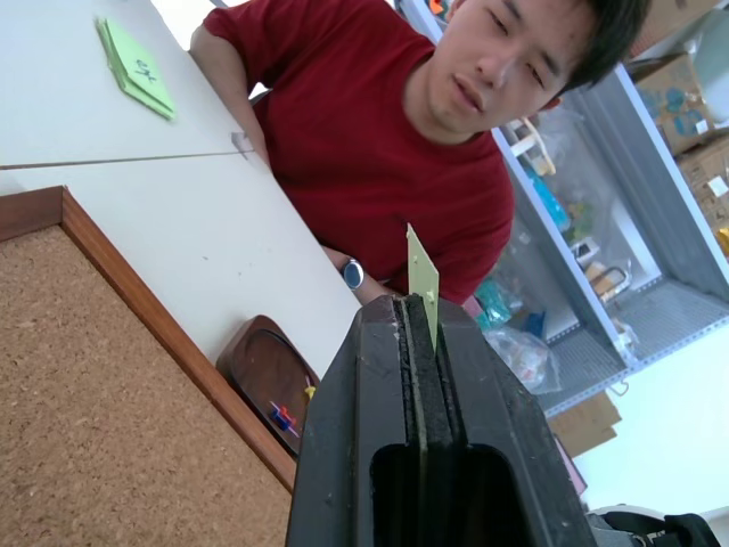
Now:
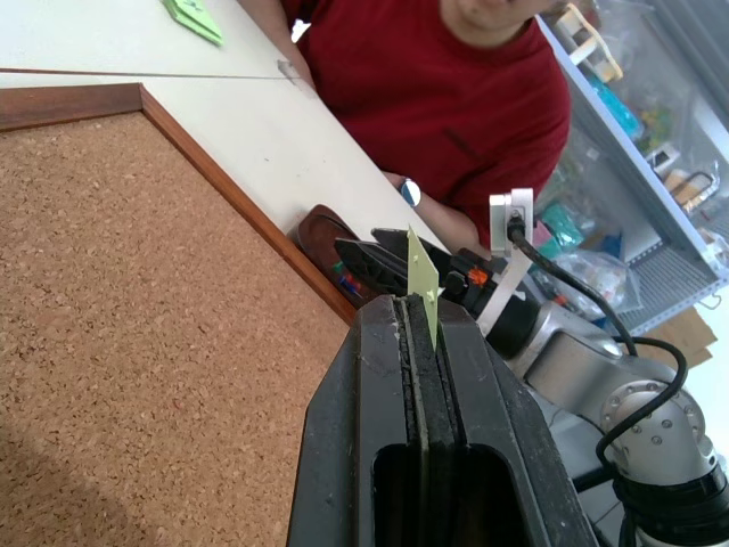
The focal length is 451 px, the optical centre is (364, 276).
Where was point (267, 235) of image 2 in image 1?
[194, 374]
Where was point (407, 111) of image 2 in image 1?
[358, 192]
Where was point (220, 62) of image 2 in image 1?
[169, 138]
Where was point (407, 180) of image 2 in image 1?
[351, 260]
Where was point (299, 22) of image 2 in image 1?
[259, 85]
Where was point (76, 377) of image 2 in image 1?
out of view
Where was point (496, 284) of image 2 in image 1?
hidden
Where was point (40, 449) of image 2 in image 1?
out of view
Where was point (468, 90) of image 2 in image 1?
[420, 181]
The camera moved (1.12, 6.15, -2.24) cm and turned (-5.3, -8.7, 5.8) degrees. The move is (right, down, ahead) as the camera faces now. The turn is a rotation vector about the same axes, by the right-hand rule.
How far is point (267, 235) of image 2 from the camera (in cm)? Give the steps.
In image 1: (194, 374)
Lens distortion: small
Corrected for the turn = (194, 374) rotated by (5.3, 8.7, -5.8) degrees = (278, 340)
Parallax in y = 340 - 235 = 105 px
Pixels from centre = 340 - 276 = 64 px
Depth = (focal length * move down - pixels from centre * move ahead) / parallax = (451 * 6.15 - 64 * (-2.24)) / 105 = (2773.65 - (-143.36)) / 105 = 2917.01 / 105 = 27.8 cm
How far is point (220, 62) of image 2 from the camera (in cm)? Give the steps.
In image 1: (169, 138)
Lens distortion: small
Corrected for the turn = (169, 138) rotated by (5.3, 8.7, -5.8) degrees = (227, 117)
Parallax in y = 117 - 62 = 55 px
Pixels from centre = 117 - 276 = -159 px
Depth = (focal length * move down - pixels from centre * move ahead) / parallax = (451 * 6.15 - (-159) * (-2.24)) / 55 = (2773.65 - 356.16) / 55 = 2417.49 / 55 = 44.0 cm
